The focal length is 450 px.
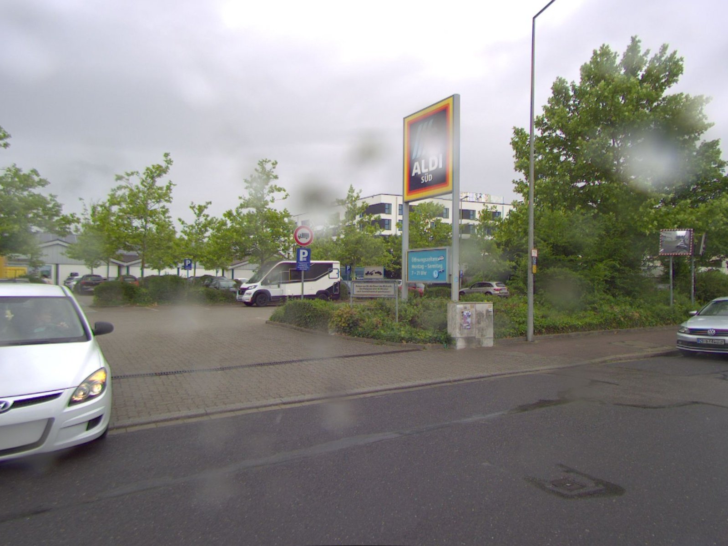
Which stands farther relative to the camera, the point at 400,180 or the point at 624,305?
the point at 624,305

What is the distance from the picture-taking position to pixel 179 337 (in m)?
10.3

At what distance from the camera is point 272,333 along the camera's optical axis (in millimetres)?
11310

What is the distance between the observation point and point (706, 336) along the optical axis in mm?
10003

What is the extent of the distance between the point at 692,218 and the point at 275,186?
22.2 metres

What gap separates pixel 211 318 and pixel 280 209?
16.5 m

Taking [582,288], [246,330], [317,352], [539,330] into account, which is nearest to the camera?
[317,352]

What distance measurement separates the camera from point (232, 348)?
30.2 feet

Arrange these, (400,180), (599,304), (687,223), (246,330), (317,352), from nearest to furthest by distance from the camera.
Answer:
(317,352) < (246,330) < (400,180) < (599,304) < (687,223)

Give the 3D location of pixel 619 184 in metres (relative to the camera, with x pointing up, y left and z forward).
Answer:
(3.48, -10.50, 18.53)

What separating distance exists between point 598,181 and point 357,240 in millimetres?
18562

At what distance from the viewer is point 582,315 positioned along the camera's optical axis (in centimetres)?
1362

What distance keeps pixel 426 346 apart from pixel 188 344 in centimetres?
514

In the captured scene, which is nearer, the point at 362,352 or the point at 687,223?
the point at 362,352

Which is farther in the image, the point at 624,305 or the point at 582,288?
the point at 582,288

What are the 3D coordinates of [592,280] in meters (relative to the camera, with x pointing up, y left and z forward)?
(-0.26, -7.99, 15.72)

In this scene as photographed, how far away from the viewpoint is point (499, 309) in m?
13.1

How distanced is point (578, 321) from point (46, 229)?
2707 centimetres

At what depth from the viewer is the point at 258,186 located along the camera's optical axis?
29466 millimetres

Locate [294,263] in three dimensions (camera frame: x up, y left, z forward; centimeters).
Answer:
(26, 201, 1296)

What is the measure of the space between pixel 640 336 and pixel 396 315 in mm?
6920

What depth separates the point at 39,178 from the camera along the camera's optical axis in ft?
75.1

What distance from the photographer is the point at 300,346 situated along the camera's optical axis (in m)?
9.66
